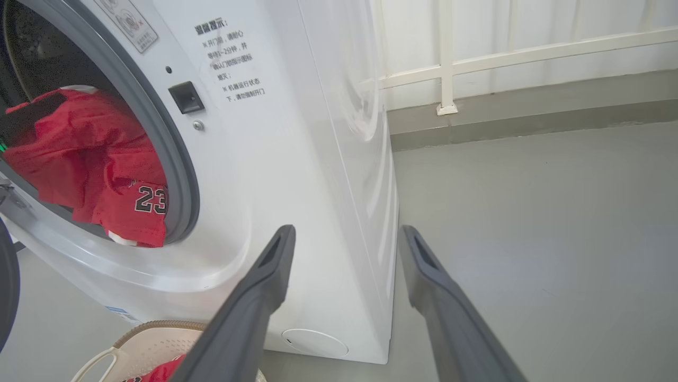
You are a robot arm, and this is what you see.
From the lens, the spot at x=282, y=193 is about 0.205 m away.
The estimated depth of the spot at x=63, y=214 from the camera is 0.339 m.
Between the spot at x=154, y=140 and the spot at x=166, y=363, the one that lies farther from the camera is the spot at x=166, y=363.
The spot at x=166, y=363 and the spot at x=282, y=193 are 0.455 m apart.
